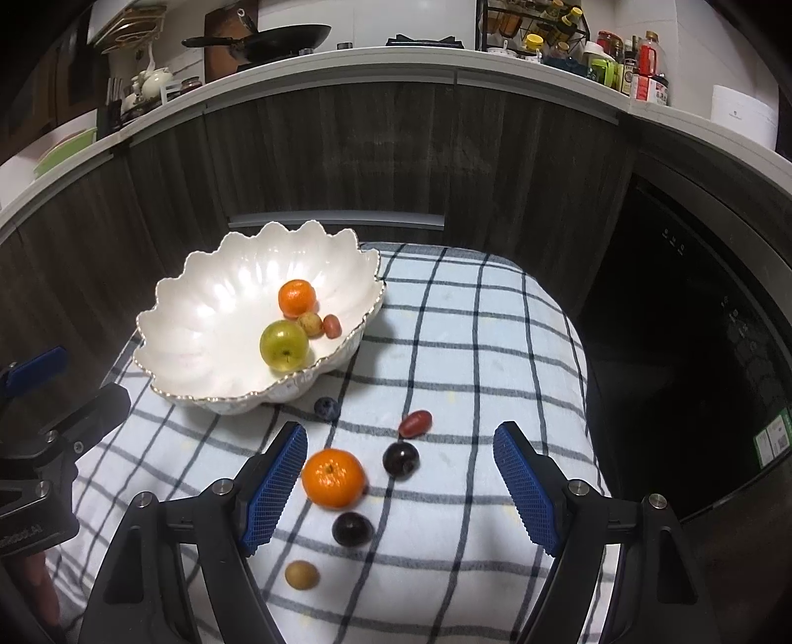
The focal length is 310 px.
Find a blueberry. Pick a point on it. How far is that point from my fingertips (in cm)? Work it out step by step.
Where the fingertips would meet: pixel (402, 425), depth ≈ 12.9 cm
Blueberry: pixel (400, 459), depth ≈ 21.1 cm
Forward = object depth - fingertip depth = 21.1 - 12.9 = 8.2 cm
Right of the fingertips ≈ -0.1 cm
Down from the fingertips ≈ 4.9 cm
Distance = sqrt(forward^2 + right^2 + down^2) = sqrt(8.2^2 + (-0.1)^2 + 4.9^2) = 9.6 cm
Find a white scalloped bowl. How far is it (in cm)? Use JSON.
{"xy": [204, 325], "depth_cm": 32.2}
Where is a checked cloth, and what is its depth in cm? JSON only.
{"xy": [466, 341], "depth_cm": 31.9}
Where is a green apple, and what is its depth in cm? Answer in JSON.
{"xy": [284, 341], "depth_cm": 25.8}
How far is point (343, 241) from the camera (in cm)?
35.5
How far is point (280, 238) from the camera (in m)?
0.377
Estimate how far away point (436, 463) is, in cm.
22.8
